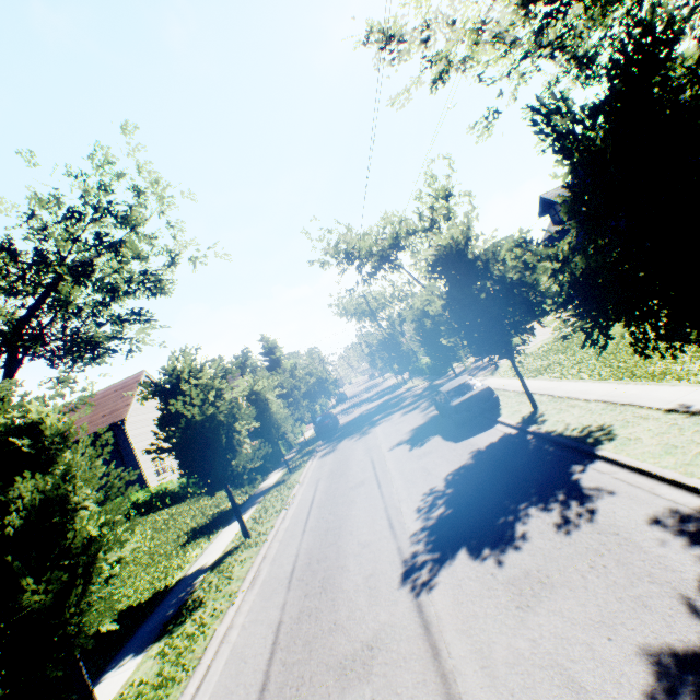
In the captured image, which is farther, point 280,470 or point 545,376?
point 280,470

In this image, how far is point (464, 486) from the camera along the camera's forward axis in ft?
29.6

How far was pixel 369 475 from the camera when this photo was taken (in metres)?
13.6

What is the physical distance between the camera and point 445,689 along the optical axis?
4113mm

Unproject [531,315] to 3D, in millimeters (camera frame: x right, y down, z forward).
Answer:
(5738, -1092, 11094)

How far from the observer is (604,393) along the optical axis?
10.6m

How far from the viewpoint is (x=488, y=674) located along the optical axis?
4.07 m

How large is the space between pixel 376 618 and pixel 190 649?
431 centimetres

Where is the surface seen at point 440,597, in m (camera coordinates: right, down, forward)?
(1.44, 3.96, 5.59)

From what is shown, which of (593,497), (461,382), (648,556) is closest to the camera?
(648,556)

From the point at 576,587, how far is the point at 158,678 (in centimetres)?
759

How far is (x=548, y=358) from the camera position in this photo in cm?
1911

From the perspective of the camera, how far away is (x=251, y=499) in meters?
18.5

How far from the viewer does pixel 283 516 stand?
13.3 m

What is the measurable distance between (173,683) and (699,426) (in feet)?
35.9

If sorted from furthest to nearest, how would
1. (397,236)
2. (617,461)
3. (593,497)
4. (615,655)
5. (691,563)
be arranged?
(397,236)
(617,461)
(593,497)
(691,563)
(615,655)

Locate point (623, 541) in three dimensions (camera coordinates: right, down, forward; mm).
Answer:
(3948, 2766, 5043)

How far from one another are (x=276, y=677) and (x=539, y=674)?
401 centimetres

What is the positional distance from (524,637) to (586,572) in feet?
4.30

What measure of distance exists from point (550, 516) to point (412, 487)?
464cm

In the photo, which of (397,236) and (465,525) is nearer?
(465,525)

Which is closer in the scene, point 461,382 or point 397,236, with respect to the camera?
point 461,382

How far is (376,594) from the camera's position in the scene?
6383 mm
